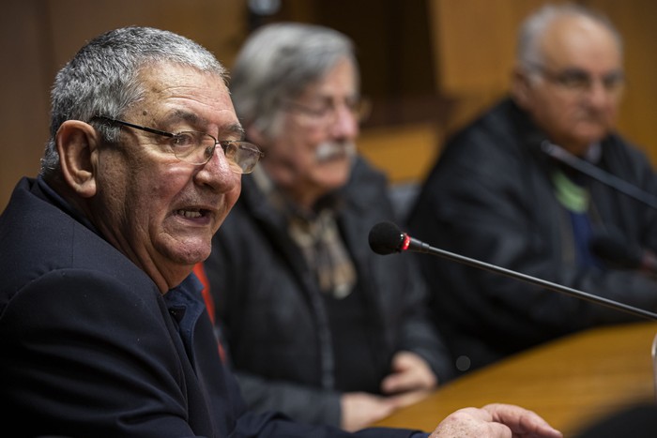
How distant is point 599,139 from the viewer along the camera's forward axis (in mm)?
3217

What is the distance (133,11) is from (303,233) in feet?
5.68

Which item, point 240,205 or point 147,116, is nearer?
point 147,116

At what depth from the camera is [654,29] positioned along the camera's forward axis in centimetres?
529

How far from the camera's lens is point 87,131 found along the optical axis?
1.22 metres

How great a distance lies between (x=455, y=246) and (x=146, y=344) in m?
1.87

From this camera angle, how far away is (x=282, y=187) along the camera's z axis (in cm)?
253

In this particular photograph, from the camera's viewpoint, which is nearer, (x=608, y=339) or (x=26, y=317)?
(x=26, y=317)

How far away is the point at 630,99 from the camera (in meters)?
5.27

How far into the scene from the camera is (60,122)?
49.3 inches

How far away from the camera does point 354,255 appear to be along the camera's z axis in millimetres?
2547

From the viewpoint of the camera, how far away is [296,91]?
2559mm

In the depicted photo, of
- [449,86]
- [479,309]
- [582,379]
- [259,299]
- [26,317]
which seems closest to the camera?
[26,317]

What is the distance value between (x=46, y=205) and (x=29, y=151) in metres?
2.52

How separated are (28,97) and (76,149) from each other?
8.44ft

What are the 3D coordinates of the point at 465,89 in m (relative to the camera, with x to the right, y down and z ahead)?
(0.66, -0.63, 4.78)

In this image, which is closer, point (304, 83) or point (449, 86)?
point (304, 83)

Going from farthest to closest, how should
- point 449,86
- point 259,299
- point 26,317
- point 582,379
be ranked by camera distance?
point 449,86 > point 259,299 > point 582,379 > point 26,317

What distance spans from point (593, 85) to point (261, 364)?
1481 mm

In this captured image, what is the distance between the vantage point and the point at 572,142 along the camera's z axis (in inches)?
125

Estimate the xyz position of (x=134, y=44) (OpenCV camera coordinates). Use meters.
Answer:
(-0.24, -0.22, 1.24)

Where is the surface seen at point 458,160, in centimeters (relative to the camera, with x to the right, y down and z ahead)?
(41, -18, 306)

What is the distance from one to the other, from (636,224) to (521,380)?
130 cm
